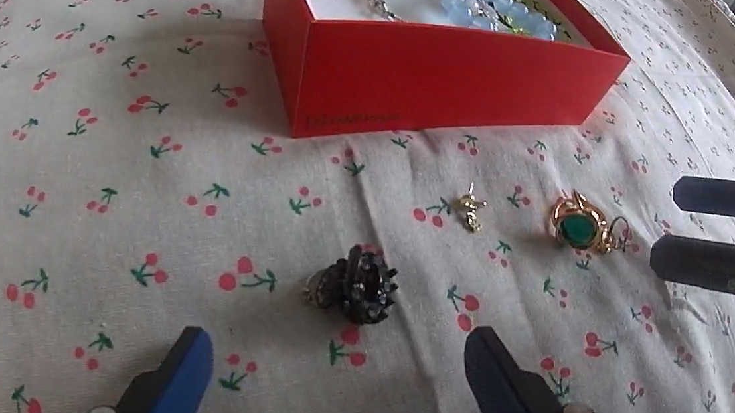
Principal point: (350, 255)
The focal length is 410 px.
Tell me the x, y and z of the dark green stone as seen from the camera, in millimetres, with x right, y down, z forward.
(106, 0, 158)
